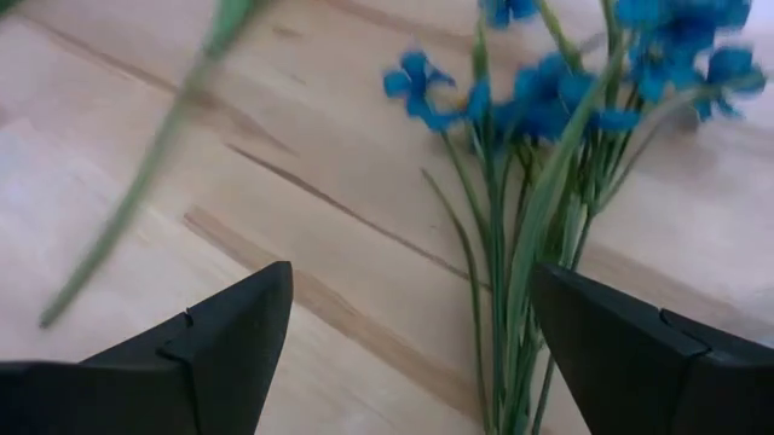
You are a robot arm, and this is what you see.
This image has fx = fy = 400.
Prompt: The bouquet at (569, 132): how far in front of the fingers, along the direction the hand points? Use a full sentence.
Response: Along the gripper's pointing direction, the bouquet at (569, 132) lies ahead of the fingertips by 45 millimeters.

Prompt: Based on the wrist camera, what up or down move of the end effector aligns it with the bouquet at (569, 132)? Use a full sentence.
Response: In end-effector coordinates, the vertical delta from the gripper's pointing axis to the bouquet at (569, 132) is 34 millimeters up.

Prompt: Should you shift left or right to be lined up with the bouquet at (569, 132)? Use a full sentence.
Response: The lateral correction needed for the bouquet at (569, 132) is to the right.

